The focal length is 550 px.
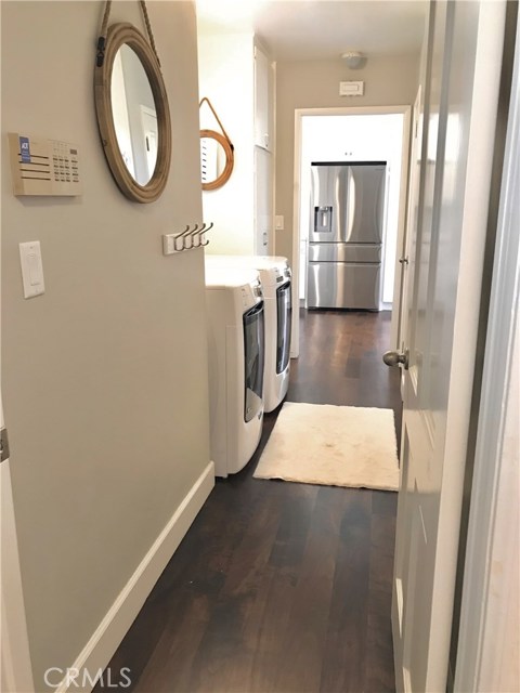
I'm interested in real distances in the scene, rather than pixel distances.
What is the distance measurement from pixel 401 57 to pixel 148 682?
439 centimetres

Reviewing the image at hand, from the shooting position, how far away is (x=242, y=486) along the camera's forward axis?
275cm

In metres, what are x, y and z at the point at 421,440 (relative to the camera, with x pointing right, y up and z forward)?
(0.34, -0.20, 1.17)

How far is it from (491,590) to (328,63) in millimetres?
4488

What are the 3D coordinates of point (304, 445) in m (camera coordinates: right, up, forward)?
(0.26, -0.57, 3.18)

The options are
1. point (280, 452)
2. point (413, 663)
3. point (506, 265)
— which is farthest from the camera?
point (280, 452)

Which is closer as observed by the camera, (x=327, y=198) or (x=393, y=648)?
(x=393, y=648)

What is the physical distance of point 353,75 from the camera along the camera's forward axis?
4.37 meters

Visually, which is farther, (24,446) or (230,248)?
(230,248)

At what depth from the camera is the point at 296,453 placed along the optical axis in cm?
309

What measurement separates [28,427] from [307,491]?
171 centimetres

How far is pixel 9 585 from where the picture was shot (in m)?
1.02

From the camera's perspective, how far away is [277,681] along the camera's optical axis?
1626 millimetres

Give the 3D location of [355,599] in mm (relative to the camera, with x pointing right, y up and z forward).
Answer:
(341, -899, 1963)

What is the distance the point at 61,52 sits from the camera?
52.1 inches

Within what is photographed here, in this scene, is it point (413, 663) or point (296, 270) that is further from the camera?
point (296, 270)

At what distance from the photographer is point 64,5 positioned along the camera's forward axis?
1.32 m

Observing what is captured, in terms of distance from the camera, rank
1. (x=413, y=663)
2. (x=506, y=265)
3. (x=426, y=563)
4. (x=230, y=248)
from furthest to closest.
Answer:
(x=230, y=248)
(x=413, y=663)
(x=426, y=563)
(x=506, y=265)

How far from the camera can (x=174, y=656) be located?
1709mm

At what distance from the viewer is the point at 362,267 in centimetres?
693

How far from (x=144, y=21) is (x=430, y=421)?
1556 millimetres

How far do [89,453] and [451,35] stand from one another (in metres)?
1.30

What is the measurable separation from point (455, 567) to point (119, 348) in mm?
1165
